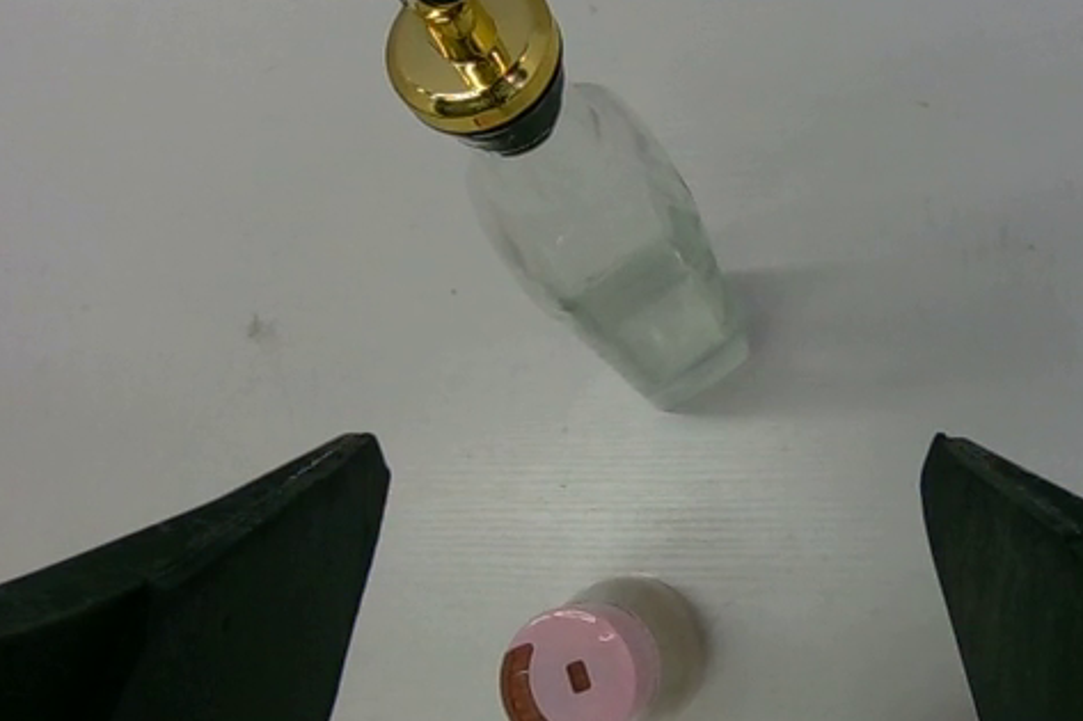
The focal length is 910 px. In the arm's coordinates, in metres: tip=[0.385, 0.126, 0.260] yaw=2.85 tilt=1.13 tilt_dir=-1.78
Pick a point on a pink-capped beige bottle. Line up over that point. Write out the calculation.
Pink-capped beige bottle: at (580, 683)
Where the gripper would land: (765, 529)
Gap right in the image: about -0.054 m
Gap up in the image: about -0.053 m
Image right, in the arm's axes = (cos(yaw), sin(yaw)) = (cos(2.85), sin(2.85)) = (-0.958, 0.287)
Image up, in the arm's axes = (-sin(yaw), cos(yaw)) = (-0.287, -0.958)
Move = gap right * image right + gap up * image up = -0.054 * (-0.958, 0.287) + (-0.053) * (-0.287, -0.958) = (0.067, 0.035) m
Target = tip + move = (0.385, 0.126) + (0.067, 0.035) = (0.452, 0.161) m
Length of the move = sqrt(0.067^2 + 0.035^2) = 0.076 m
Lined up before moving (within 0.02 m)? 0.076 >= 0.02, so no
